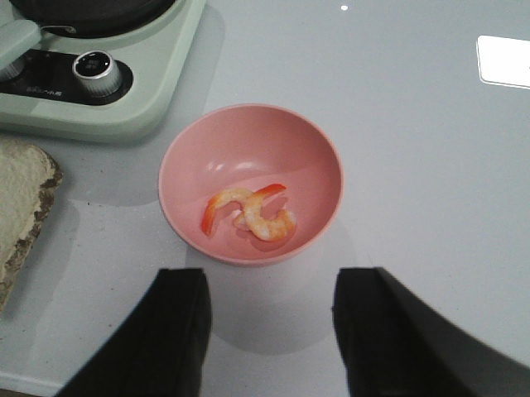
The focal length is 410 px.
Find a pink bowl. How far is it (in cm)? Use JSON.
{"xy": [251, 146], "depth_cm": 34.2}
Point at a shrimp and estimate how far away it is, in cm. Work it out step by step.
Position in the image: (238, 194)
Endpoints: (201, 224), (243, 188)
Span in pixels = √((243 − 201)² + (224 − 188)²) = 55 px
Real span ≈ 4.6 cm
Distance = focal length × real span ÷ span in pixels = 410 × 4.6 ÷ 55 = 34.3 cm
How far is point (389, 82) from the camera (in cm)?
41.6
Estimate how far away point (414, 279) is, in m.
0.32
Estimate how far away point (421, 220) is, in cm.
34.0
